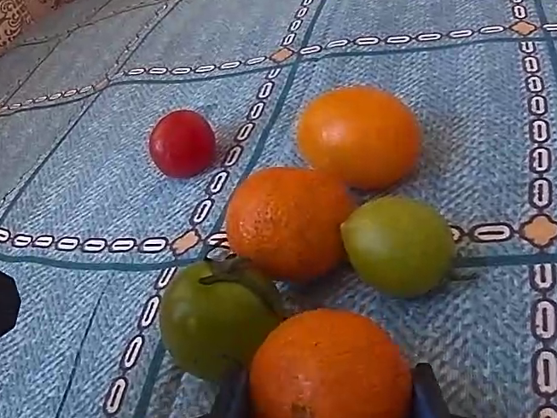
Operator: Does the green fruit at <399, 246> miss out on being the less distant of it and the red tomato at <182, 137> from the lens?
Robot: no
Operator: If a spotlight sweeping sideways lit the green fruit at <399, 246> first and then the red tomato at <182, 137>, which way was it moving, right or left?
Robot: left
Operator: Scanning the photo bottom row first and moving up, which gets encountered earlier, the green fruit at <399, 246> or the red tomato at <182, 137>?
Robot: the green fruit
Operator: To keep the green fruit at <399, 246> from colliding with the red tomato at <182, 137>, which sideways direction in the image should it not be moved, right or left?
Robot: left
